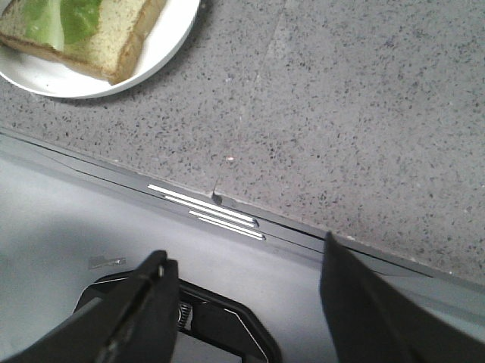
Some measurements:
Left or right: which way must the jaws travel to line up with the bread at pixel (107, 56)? left
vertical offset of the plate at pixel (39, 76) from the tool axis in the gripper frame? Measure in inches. up: 1.5 inches
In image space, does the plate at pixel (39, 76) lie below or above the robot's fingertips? above
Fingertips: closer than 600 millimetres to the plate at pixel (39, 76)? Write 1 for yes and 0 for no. 1
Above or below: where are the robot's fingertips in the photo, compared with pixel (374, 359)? above
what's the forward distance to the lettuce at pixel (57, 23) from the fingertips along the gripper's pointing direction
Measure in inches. 6.9 inches
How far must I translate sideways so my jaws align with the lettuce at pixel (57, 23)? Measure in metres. left: 0.127 metres
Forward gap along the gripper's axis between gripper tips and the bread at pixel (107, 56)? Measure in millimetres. 181 millimetres
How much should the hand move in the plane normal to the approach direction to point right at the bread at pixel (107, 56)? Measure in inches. left: 3.9 inches; up: 2.2 inches
